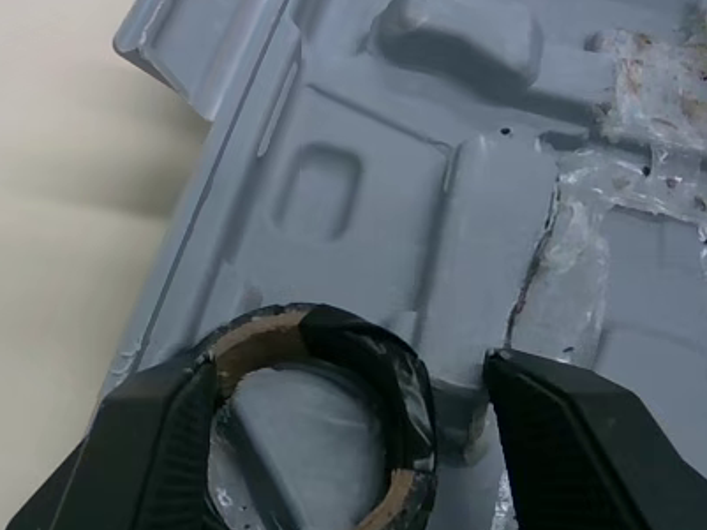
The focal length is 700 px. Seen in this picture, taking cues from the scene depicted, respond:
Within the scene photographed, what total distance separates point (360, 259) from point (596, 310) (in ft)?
0.142

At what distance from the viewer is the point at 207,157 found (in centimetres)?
12.0

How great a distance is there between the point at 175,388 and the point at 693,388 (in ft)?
0.287

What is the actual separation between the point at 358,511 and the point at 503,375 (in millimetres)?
30

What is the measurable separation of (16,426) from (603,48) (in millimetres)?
146

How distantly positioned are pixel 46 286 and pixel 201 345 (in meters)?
0.039

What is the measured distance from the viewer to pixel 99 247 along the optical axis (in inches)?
5.14

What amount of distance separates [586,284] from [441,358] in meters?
0.035

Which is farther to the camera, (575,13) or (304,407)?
(575,13)

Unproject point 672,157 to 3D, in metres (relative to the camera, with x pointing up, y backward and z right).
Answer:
(0.022, -0.148, 0.065)

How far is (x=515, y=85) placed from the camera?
0.481 feet

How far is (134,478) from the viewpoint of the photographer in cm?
6.9

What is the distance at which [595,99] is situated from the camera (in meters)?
0.150

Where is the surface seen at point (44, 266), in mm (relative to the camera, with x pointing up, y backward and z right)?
(0, -127, -58)

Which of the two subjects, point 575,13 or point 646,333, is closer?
point 646,333

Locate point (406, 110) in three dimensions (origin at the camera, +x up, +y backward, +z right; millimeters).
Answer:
(31, -144, 10)

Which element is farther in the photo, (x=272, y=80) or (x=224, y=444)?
(x=272, y=80)

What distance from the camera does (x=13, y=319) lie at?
12.1 cm

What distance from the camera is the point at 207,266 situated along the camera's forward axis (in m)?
0.112

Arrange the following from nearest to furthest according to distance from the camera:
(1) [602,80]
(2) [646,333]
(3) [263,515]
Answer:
(3) [263,515]
(2) [646,333]
(1) [602,80]

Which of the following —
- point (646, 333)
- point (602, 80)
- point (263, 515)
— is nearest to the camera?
point (263, 515)

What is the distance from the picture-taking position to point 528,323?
12.3 cm

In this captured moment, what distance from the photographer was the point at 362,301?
0.391 ft
